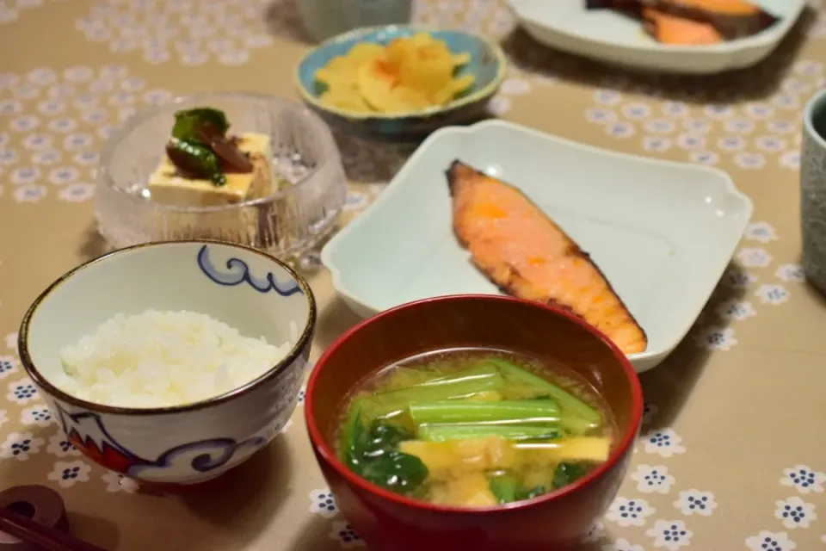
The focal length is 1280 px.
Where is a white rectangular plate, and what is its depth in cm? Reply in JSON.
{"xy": [583, 196], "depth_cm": 64.8}
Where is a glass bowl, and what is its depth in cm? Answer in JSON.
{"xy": [230, 221], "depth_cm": 60.3}
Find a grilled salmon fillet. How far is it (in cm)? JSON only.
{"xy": [534, 255], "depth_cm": 59.8}
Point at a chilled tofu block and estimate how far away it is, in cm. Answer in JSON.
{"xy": [212, 192], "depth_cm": 61.2}
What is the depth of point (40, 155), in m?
0.725
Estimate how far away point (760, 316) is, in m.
0.581
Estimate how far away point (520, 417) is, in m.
0.471
